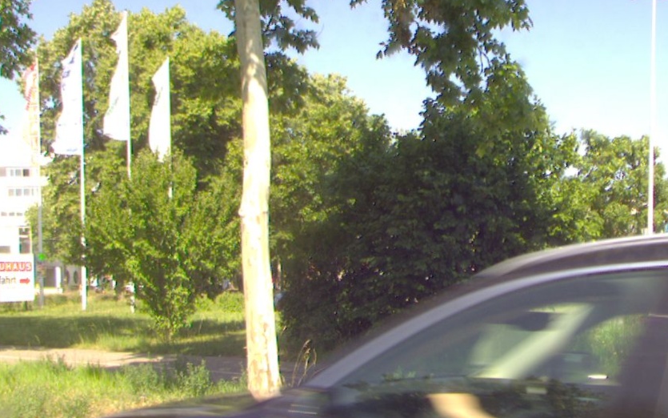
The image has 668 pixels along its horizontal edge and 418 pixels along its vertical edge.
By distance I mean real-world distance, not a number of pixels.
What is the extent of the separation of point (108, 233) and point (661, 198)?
2486cm

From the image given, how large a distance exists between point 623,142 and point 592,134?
1.64 meters

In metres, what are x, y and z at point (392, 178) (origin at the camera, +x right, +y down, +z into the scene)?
(1.10, -0.53, 14.36)

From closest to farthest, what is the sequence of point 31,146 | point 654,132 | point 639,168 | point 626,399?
point 626,399, point 654,132, point 639,168, point 31,146

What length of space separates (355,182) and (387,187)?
69.0 inches

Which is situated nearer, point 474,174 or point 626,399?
point 626,399

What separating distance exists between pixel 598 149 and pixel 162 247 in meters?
22.4

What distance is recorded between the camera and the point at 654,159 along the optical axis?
116 ft

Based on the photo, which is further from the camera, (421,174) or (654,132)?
(654,132)

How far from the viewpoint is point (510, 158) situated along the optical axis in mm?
14714

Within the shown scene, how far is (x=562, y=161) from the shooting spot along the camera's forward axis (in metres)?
15.7

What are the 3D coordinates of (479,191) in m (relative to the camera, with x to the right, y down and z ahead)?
(2.61, -0.29, 13.83)

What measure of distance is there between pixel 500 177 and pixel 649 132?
1948 centimetres

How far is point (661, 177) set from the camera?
3382cm

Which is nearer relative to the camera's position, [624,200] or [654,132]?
[654,132]

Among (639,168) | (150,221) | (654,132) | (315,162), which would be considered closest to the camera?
(150,221)

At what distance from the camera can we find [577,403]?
3.17m

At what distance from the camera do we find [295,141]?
2751 cm

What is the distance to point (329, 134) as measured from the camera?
87.5 feet

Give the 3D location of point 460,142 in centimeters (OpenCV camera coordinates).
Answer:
(230, -114, 1415)

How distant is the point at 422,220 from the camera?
1435cm

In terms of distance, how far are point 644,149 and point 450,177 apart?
80.8 feet

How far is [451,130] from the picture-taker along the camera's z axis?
1536cm
